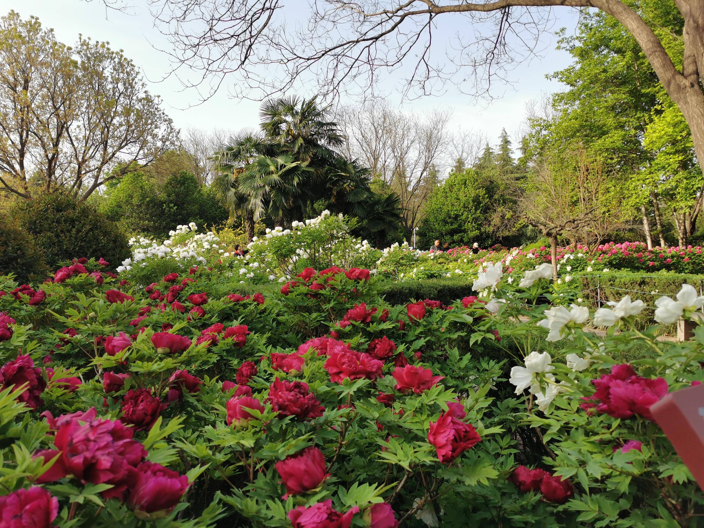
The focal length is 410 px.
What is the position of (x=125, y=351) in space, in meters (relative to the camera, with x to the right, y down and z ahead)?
(-0.69, 0.27, 1.24)

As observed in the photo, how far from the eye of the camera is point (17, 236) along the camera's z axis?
5.77 metres

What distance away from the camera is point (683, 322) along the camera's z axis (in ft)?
18.0

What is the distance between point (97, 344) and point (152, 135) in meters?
20.9

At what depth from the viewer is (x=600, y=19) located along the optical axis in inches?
797

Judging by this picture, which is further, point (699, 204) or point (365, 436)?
point (699, 204)

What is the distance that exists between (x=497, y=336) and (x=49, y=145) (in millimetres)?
20995

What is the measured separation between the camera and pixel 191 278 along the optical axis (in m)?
4.41

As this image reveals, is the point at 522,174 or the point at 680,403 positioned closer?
the point at 680,403

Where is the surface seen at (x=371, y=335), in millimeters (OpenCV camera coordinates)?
(105, 383, 2164)

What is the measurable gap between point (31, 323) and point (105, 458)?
252 cm

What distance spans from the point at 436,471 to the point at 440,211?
1031 inches

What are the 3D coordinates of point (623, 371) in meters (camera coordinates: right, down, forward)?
(0.73, 0.29, 1.08)

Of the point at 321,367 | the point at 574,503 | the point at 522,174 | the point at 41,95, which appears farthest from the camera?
the point at 522,174

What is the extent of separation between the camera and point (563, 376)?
1224mm

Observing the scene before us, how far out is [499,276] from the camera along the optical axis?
5.84ft

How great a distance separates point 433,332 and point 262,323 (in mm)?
1084

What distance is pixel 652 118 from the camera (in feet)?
63.0

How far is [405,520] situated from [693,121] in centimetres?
461

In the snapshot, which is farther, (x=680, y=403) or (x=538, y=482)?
(x=538, y=482)

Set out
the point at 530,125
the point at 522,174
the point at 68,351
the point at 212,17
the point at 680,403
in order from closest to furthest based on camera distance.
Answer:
1. the point at 680,403
2. the point at 68,351
3. the point at 212,17
4. the point at 530,125
5. the point at 522,174

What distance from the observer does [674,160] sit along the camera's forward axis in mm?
16703

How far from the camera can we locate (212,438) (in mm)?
1042
